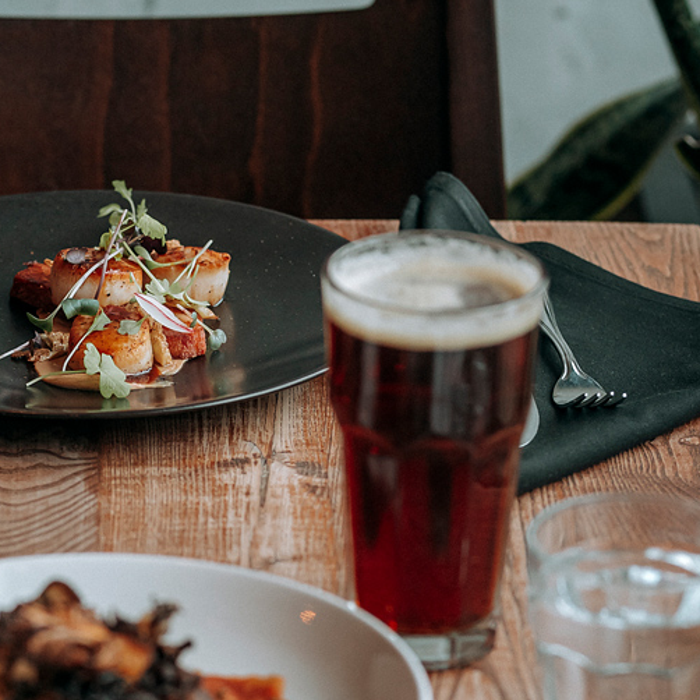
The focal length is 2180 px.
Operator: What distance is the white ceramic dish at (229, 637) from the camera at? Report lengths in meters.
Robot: 0.790m from the camera.
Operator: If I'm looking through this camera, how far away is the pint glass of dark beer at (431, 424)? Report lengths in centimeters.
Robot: Maybe 78.2cm.
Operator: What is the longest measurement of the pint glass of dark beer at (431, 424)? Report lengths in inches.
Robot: 6.3in.
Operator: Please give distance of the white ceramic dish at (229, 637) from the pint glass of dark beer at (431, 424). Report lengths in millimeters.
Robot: The distance is about 106mm.
